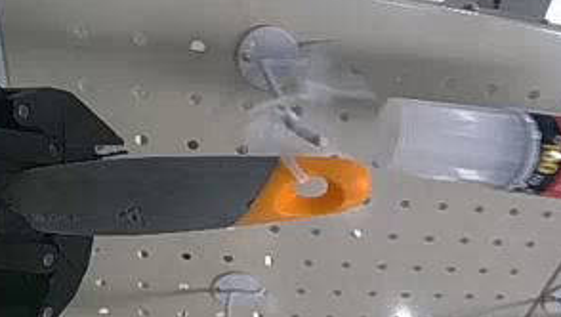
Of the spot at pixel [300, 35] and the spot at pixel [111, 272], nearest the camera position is the spot at pixel [300, 35].
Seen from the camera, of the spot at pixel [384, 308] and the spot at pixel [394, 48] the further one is the spot at pixel [384, 308].
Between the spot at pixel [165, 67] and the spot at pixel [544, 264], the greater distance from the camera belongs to the spot at pixel [544, 264].
